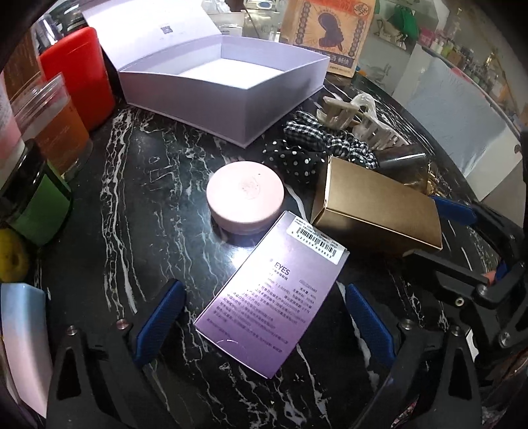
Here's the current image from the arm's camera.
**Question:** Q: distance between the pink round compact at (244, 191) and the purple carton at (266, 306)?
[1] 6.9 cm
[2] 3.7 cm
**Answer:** [1]

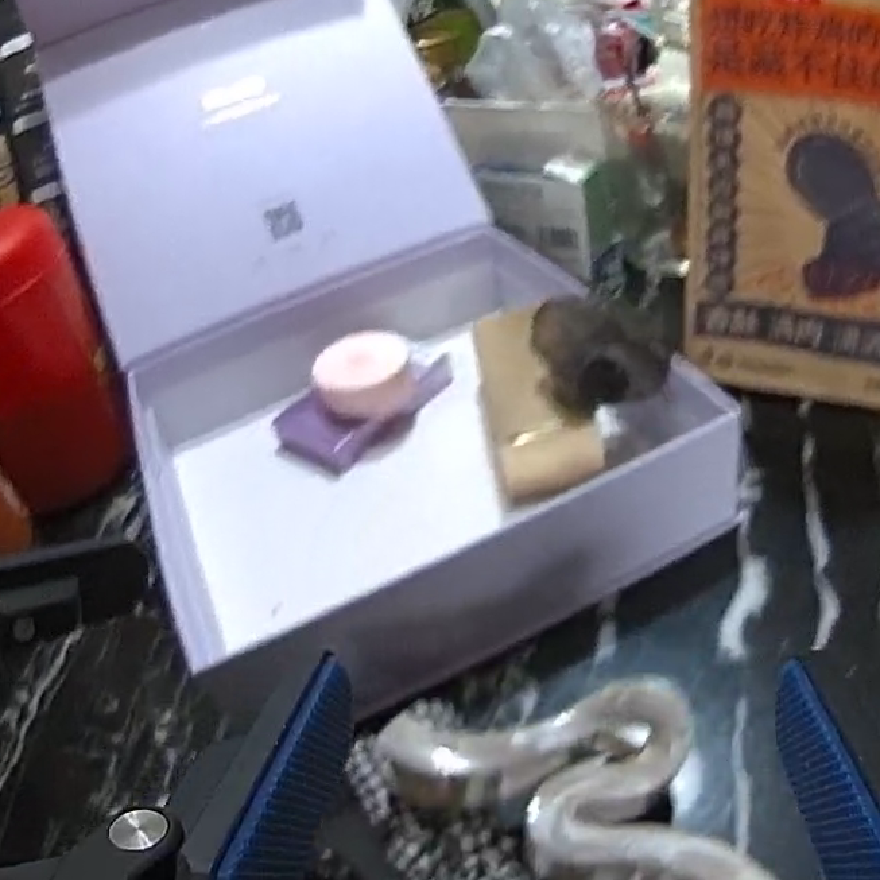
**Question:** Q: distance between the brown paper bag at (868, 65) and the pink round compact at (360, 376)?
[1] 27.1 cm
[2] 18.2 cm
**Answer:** [1]

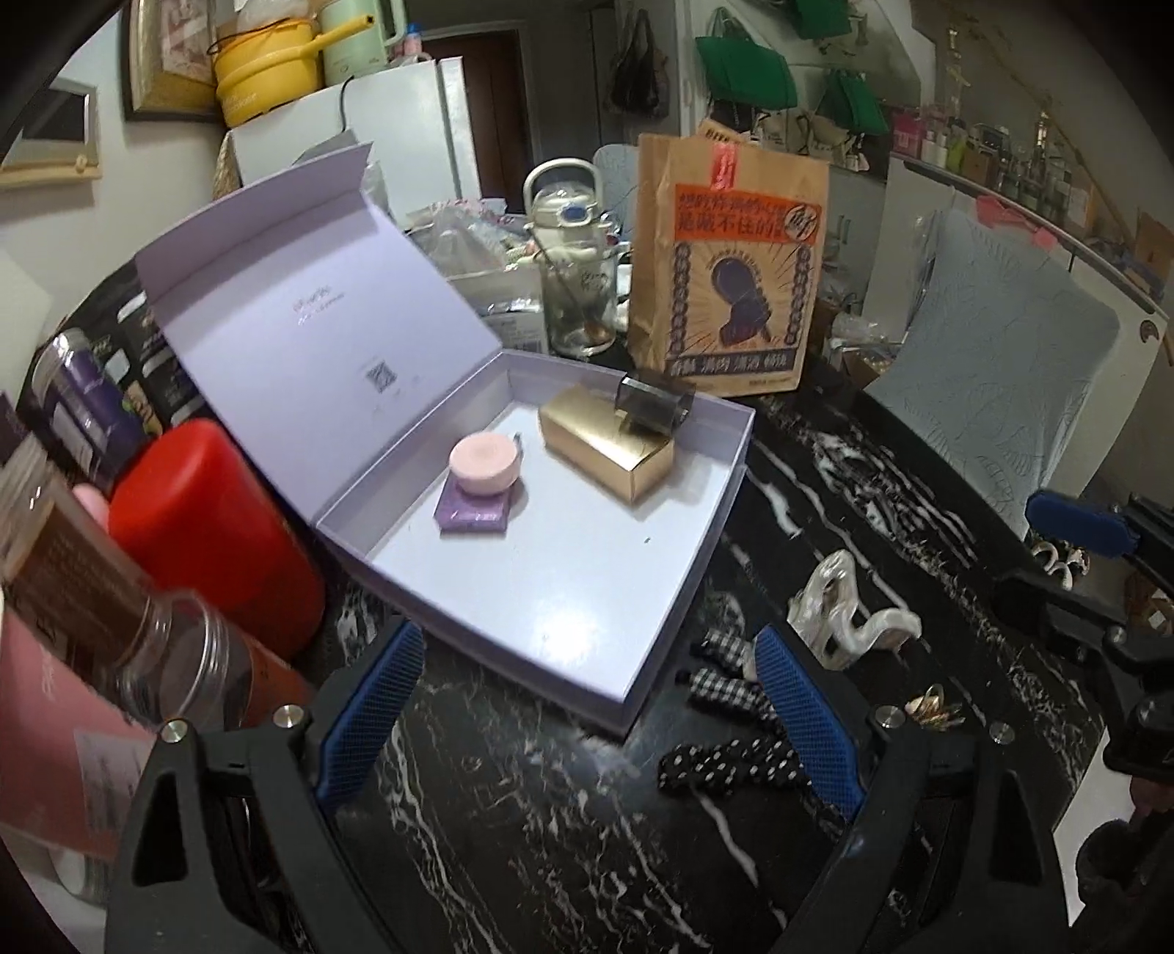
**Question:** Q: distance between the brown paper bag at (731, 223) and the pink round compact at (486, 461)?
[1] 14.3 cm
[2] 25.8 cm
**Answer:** [2]

